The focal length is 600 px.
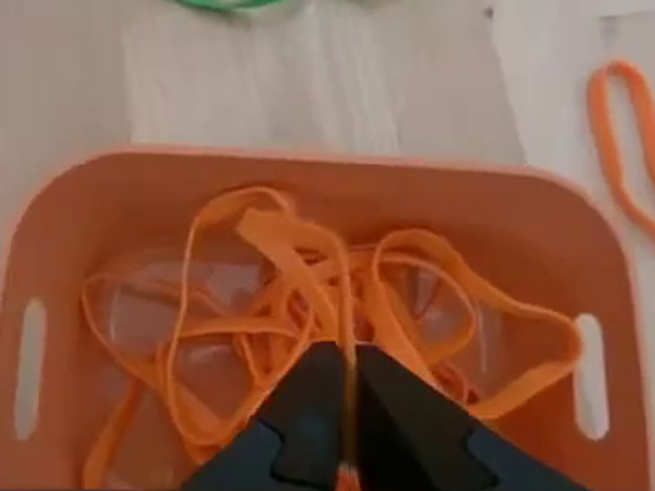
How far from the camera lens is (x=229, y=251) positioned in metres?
0.188

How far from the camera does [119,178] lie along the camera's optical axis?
14.5 cm

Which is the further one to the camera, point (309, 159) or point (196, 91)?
point (196, 91)

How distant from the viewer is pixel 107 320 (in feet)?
0.584

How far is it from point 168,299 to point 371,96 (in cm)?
10.4

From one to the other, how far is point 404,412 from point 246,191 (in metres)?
0.091

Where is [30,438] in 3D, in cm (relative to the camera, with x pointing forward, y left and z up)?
(13.8, 7.2, -4.6)

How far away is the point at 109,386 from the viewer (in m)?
0.175

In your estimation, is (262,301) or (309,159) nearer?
(309,159)

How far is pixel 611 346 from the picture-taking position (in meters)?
0.159

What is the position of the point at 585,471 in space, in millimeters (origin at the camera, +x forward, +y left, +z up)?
(161, -68, -60)

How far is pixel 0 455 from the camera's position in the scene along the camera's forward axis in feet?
0.407

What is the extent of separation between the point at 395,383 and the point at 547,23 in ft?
0.670

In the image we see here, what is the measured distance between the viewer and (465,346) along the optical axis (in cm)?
18.8

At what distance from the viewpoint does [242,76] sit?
0.215 metres

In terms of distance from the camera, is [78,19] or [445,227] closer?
[445,227]

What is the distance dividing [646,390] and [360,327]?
0.074 metres
